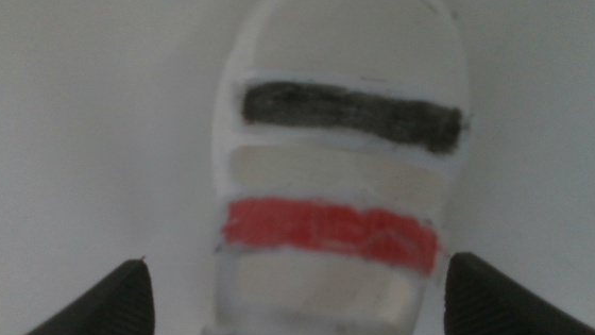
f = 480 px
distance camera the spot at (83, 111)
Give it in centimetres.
The camera sees the spot at (83, 111) at a depth of 13.0 centimetres.
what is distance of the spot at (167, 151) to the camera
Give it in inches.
Along the camera's viewing axis, the spot at (167, 151) is 5.2 inches out.
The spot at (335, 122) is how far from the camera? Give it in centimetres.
Looking through the camera, the spot at (335, 122) is about 10.1 centimetres away.
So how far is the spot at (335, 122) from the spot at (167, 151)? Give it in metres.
The distance separating the spot at (335, 122) and the spot at (167, 151) is roughly 0.054 metres.
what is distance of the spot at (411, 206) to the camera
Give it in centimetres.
Relative to the camera, the spot at (411, 206) sits at a depth of 10.4 centimetres.
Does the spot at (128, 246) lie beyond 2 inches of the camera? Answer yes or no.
yes
